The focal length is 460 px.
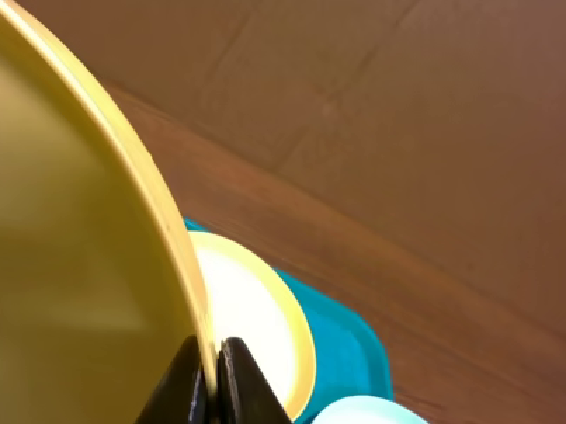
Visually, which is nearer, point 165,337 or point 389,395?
point 165,337

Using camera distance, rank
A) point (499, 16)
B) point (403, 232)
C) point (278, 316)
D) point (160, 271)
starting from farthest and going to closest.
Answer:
point (403, 232)
point (499, 16)
point (278, 316)
point (160, 271)

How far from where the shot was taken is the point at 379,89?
567 millimetres

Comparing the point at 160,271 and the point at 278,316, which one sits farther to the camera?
the point at 278,316

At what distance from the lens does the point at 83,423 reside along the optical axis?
112 millimetres

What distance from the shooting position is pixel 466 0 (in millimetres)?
508

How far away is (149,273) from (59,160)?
0.101ft

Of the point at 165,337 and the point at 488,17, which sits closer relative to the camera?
the point at 165,337

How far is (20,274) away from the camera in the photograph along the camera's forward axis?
0.102 m

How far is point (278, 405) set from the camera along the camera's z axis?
0.067m

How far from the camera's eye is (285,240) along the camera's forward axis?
55.0 cm

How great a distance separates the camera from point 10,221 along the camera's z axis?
3.85 inches

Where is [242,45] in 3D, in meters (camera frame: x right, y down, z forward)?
(-0.048, -0.195, 0.526)

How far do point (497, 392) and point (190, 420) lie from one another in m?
0.653

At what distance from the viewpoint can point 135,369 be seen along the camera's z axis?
0.339 ft

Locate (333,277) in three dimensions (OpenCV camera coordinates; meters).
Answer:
(0.058, 0.078, 0.564)

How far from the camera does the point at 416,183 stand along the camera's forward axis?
65.6 centimetres

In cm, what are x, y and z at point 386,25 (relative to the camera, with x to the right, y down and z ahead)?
(11.3, -20.7, 52.0)

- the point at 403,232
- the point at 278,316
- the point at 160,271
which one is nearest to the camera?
the point at 160,271

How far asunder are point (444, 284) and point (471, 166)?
0.189 m

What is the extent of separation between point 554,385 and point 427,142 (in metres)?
0.407

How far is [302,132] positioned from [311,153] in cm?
3.4

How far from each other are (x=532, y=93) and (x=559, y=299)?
0.393 metres
